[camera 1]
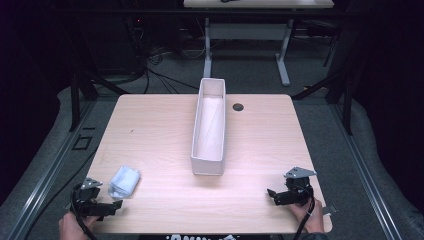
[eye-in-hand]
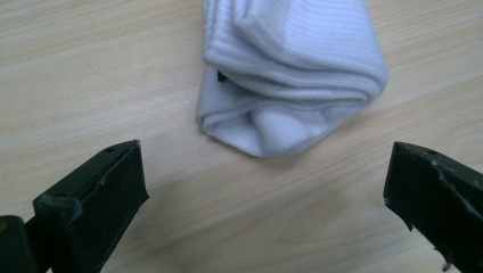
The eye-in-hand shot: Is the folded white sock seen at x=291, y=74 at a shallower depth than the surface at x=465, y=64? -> yes
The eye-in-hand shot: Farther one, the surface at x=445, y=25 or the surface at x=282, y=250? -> surface at x=445, y=25
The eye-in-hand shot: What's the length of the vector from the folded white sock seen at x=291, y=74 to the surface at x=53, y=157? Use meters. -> 0.110
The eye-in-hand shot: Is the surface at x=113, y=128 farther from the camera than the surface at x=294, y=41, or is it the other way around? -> surface at x=113, y=128
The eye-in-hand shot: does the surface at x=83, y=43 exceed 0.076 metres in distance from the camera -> yes
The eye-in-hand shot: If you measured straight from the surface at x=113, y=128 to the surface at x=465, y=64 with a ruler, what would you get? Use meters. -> 0.183
